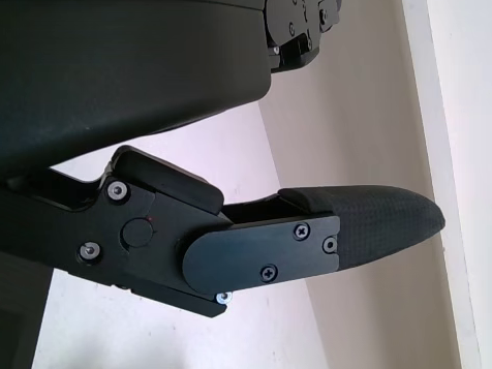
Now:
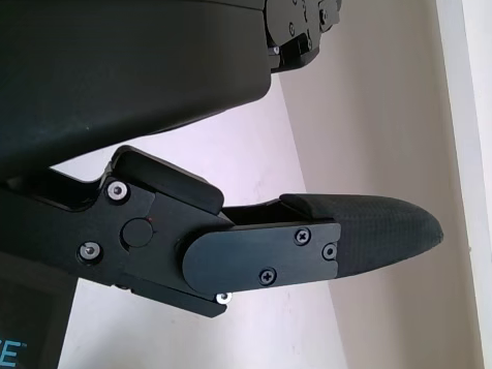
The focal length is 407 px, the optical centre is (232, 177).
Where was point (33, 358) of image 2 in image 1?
out of view
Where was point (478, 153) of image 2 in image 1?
[447, 156]
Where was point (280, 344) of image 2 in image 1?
[261, 351]
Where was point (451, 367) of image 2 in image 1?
[429, 366]
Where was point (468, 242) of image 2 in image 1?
[442, 243]
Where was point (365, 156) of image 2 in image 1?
[340, 161]
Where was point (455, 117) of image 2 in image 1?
[424, 121]
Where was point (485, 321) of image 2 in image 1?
[460, 320]
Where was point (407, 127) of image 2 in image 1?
[380, 132]
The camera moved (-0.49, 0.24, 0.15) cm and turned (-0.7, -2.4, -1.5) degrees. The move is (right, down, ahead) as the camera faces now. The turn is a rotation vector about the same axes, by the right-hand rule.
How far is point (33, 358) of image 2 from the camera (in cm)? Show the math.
In image 1: out of view, so can't triangulate
Depth ≈ 11.1 cm
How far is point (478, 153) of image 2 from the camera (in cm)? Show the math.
In image 1: (447, 156)
Lens distortion: small
Corrected for the turn = (447, 156) rotated by (0.7, 2.4, 1.5) degrees = (470, 156)
Parallax in x = 470 - 478 = -8 px, too small to triangulate
Depth ≈ 29.8 cm
